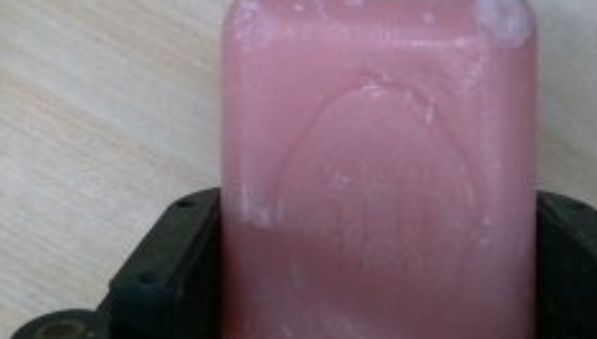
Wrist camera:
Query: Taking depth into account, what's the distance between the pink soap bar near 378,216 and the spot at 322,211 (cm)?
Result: 0.8 cm
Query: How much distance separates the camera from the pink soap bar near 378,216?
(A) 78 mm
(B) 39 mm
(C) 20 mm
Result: (A) 78 mm
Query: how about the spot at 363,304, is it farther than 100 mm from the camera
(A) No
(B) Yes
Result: (A) No
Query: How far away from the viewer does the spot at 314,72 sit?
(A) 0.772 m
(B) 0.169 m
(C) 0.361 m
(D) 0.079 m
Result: (D) 0.079 m
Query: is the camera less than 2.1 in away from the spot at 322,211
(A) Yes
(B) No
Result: (B) No
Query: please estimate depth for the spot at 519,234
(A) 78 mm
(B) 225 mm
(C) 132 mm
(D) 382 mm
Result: (A) 78 mm
